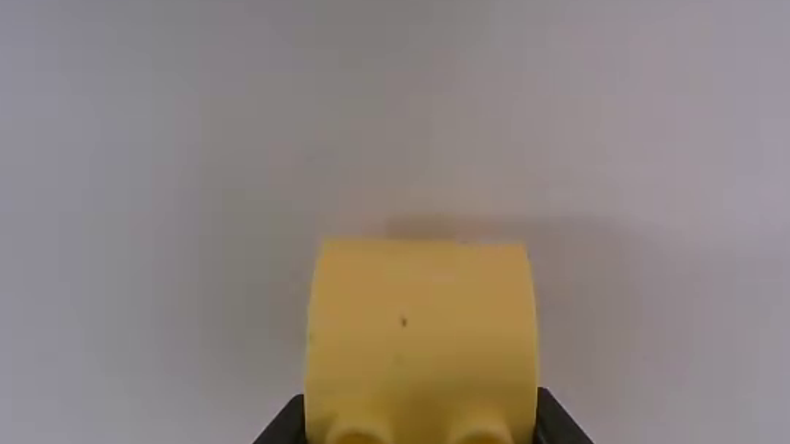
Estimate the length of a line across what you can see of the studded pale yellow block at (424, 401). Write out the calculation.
Physical size ≈ 3.2 cm
Edge pixels: (305, 401), (535, 401)
Size in pixels = 535 − 305 = 230 px
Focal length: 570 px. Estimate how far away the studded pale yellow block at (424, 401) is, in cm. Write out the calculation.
Depth = focal length × physical size ÷ size in pixels = 570 × 3.2 ÷ 230 = 7.9 cm
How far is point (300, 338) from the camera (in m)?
0.111
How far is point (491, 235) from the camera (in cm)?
10.6
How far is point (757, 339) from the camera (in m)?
0.122
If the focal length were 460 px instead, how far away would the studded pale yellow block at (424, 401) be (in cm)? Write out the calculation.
Depth = focal length × physical size ÷ size in pixels = 460 × 3.2 ÷ 230 = 6.4 cm
